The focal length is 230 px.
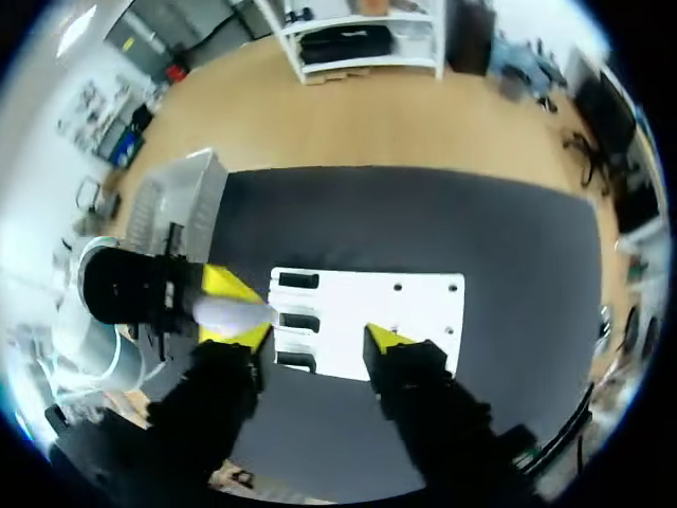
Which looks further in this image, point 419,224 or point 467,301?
point 419,224

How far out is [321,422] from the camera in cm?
28.1

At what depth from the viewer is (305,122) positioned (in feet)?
4.684

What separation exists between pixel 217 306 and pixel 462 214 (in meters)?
0.341

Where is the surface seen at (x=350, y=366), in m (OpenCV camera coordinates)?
(0.036, 0.174, 0.290)

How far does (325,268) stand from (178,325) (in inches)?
9.05

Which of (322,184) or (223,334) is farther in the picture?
(322,184)

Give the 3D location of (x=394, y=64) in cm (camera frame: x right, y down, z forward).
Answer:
(52.3, -140.1, 123.2)

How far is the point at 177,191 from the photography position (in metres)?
0.523

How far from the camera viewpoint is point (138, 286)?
0.490 feet

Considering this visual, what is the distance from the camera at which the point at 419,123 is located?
3.870 ft

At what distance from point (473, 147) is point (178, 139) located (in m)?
2.832

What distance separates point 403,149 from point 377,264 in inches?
43.49

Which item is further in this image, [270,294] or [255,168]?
[255,168]

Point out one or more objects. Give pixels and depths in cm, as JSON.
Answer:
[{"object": "case", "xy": [229, 312], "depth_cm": 12.9}]

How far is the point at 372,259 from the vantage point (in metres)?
0.325

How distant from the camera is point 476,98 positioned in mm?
1092

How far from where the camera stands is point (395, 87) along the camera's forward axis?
4.254ft
